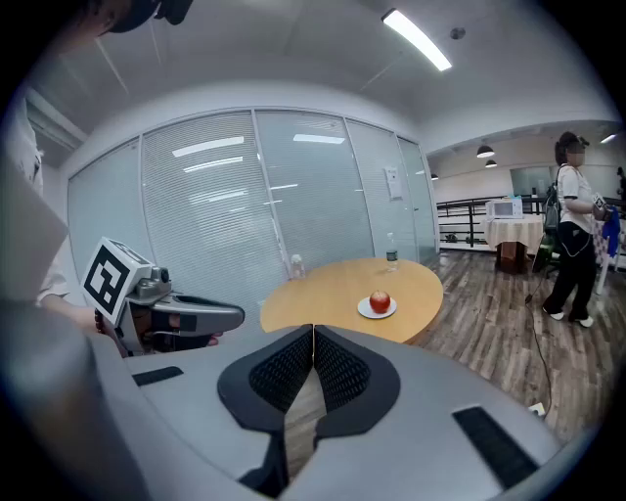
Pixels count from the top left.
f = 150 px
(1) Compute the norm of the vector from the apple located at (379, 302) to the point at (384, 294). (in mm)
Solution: About 44 millimetres, straight-line.
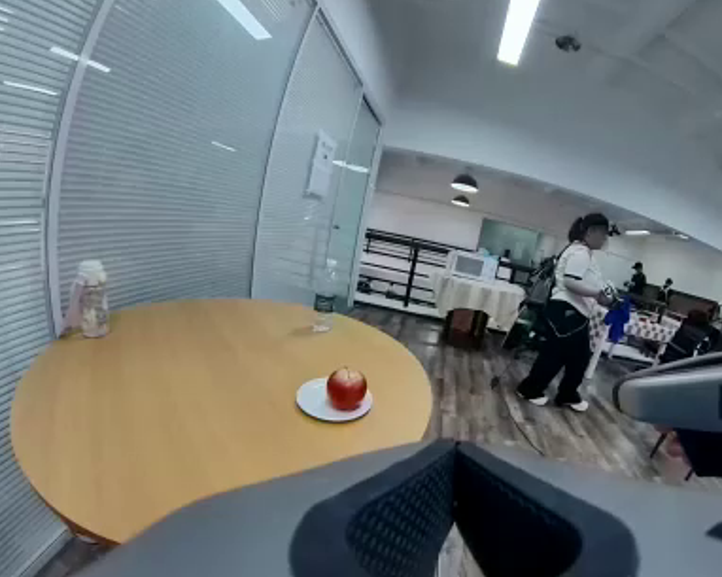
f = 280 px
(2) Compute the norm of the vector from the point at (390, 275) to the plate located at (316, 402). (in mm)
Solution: About 3748 millimetres, straight-line.
